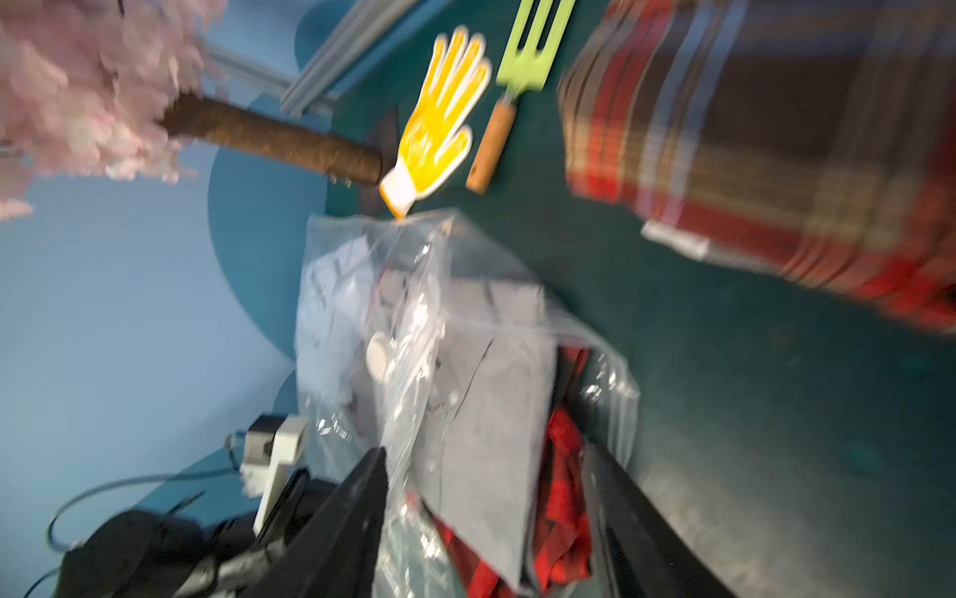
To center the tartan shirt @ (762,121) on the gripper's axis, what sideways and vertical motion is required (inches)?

right by 4.6 / up by 3.3

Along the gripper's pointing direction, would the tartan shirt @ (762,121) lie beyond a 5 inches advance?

no

